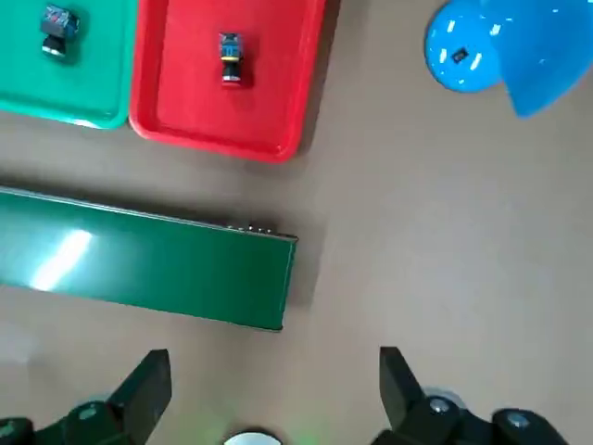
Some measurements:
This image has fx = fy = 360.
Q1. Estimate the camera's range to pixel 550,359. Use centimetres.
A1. 67.2 cm.

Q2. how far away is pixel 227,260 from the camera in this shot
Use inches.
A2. 21.8 in.

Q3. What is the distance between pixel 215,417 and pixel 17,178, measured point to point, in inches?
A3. 22.0 in.

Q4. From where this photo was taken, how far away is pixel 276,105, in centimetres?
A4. 56.7 cm.

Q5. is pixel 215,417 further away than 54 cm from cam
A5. Yes.

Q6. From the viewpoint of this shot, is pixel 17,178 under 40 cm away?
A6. No.

